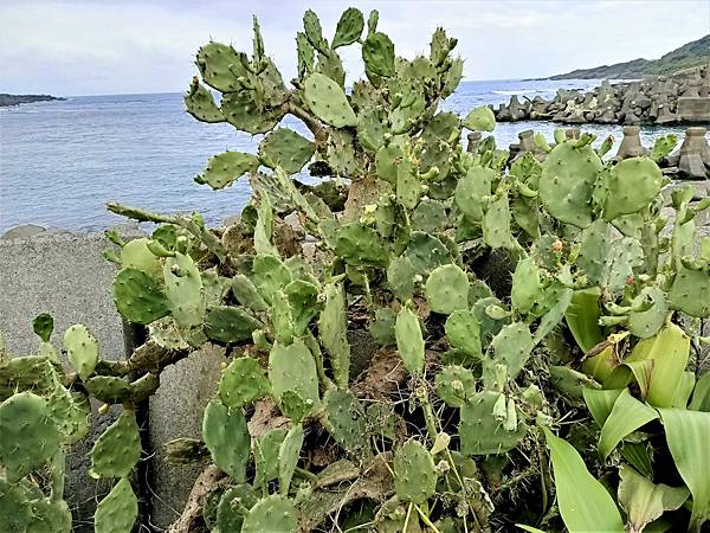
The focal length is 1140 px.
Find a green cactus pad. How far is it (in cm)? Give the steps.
Location: (335, 333)
Edge pixels: (331, 283), (342, 387)
Size in pixels = √((342 − 331)² + (387 − 283)²) = 105 px
Actual size ≈ 26.3 cm
Depth = focal length × actual size / size in pixels = 1140 × 26.3 / 105 = 285.5 cm
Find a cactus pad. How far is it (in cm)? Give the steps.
Location: (227, 438)
Edge pixels: (214, 402), (240, 481)
Size in pixels = √((240 − 214)² + (481 − 402)²) = 83 px
Actual size ≈ 20.0 cm
Depth = focal length × actual size / size in pixels = 1140 × 20.0 / 83 = 274.7 cm
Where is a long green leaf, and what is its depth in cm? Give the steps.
Location: (623, 422)
Edge pixels: (599, 454), (640, 402)
Size in pixels = √((640 − 599)² + (454 − 402)²) = 66 px
Actual size ≈ 16.5 cm
Depth = focal length × actual size / size in pixels = 1140 × 16.5 / 66 = 285.0 cm
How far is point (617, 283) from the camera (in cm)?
301.9
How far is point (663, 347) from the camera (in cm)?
292.6
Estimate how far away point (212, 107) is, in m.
3.37
